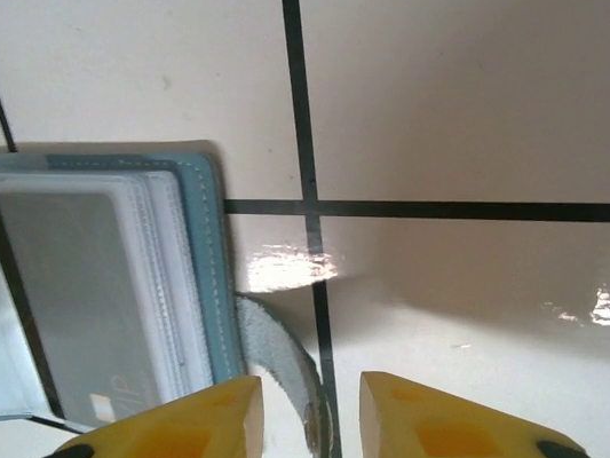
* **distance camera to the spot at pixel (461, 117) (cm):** 9
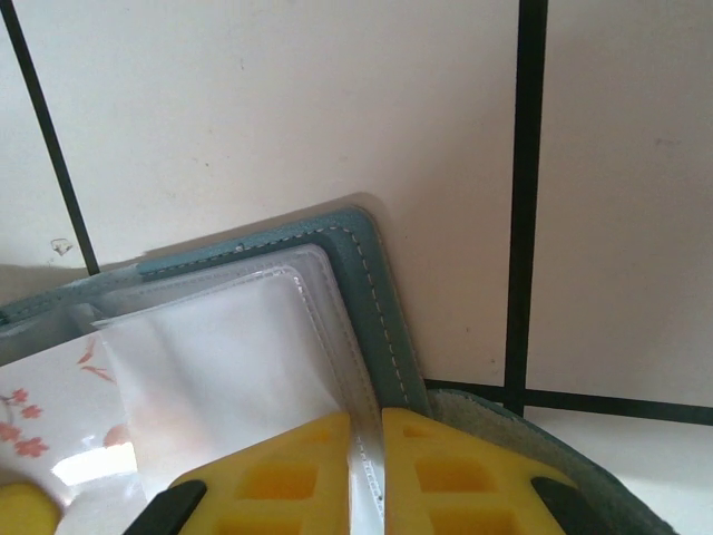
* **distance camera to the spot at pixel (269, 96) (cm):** 8
